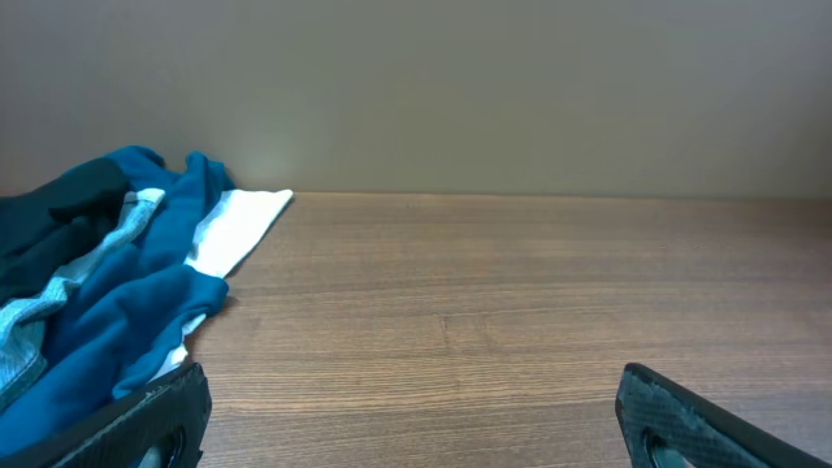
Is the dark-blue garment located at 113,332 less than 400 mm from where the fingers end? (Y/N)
Y
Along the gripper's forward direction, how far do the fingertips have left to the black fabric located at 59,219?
Projected onto the approach axis, the distance from the fingertips to the black fabric located at 59,219 comes to 22.9 cm.
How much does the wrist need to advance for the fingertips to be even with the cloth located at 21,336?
The forward distance from the fingertips along the gripper's pointing direction to the cloth located at 21,336 is 12.4 cm.
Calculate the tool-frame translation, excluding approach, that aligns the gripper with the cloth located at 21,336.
To line the gripper up with the cloth located at 21,336 in its own frame, it should move 23.3 cm to the left and 8.9 cm down.
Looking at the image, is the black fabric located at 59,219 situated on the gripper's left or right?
With the gripper as reference, the black fabric located at 59,219 sits to the left.
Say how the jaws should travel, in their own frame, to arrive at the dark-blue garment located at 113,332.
In the gripper's frame, the offset from the fingertips to the dark-blue garment located at 113,332 is 21.0 cm to the left, 11.6 cm down and 15.9 cm forward.
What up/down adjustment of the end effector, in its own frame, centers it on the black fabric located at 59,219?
The up/down offset of the black fabric located at 59,219 from the tool axis, in the gripper's own frame, is 6.1 cm down.
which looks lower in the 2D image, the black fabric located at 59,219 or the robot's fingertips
The robot's fingertips are lower in the 2D image.
